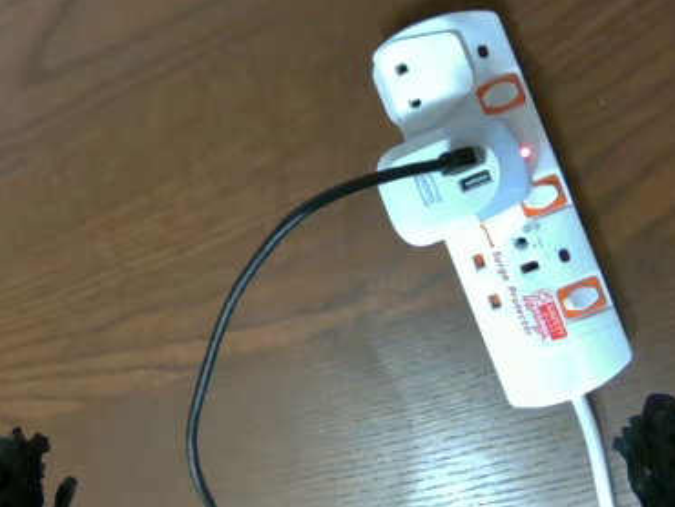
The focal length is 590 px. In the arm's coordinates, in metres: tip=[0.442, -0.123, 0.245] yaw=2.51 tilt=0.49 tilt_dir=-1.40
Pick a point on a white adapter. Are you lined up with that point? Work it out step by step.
White adapter: pixel (495, 208)
Where the gripper would land: (476, 278)
Offset right in the image ≈ 0.011 m
Offset up in the image ≈ 0.037 m
Image right, in the arm's axes = (cos(yaw), sin(yaw)) = (cos(2.51), sin(2.51)) = (-0.807, 0.590)
Image up, in the arm's axes = (-sin(yaw), cos(yaw)) = (-0.590, -0.807)
Move = offset right × image right + offset up × image up = 0.011 × (-0.807, 0.590) + 0.037 × (-0.590, -0.807) = (-0.031, -0.023) m
New position = tip + move = (0.442, -0.123) + (-0.031, -0.023) = (0.411, -0.146) m
Distance to move = √((-0.031)² + (-0.023)²) = 0.039 m
Lined up (within 0.02 m)? 0.039 ≥ 0.02, so no
